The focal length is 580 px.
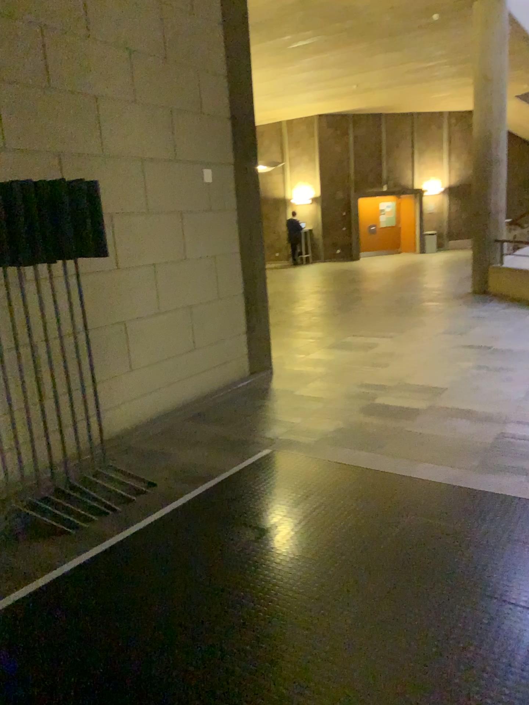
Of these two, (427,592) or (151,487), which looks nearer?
(427,592)

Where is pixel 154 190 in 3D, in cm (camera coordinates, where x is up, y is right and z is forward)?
(124, -87, 468)

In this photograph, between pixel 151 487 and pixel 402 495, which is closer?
pixel 402 495

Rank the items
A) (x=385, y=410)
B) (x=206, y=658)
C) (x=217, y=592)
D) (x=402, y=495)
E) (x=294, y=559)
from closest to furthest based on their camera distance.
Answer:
1. (x=206, y=658)
2. (x=217, y=592)
3. (x=294, y=559)
4. (x=402, y=495)
5. (x=385, y=410)

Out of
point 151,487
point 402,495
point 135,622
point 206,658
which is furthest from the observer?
point 151,487

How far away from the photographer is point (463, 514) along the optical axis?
9.45 feet

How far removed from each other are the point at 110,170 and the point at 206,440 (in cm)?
208

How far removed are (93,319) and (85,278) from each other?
314 millimetres

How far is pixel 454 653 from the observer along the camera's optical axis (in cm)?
193

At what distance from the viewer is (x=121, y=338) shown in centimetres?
445

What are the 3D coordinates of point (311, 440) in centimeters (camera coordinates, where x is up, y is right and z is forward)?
(-67, 33, 407)

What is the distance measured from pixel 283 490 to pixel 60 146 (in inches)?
104

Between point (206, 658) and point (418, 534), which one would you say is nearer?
point (206, 658)

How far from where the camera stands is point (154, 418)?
4727mm

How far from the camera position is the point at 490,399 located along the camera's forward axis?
15.2 ft

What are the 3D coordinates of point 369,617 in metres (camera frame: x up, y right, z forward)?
(-0.99, 0.39, 2.13)

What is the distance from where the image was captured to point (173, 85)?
481cm

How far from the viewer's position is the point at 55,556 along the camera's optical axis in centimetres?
281

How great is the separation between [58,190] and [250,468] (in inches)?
76.6

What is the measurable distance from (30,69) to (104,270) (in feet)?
4.47

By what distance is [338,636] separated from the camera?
203 cm

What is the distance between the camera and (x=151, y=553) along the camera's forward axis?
103 inches

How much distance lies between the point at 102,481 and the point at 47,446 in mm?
425
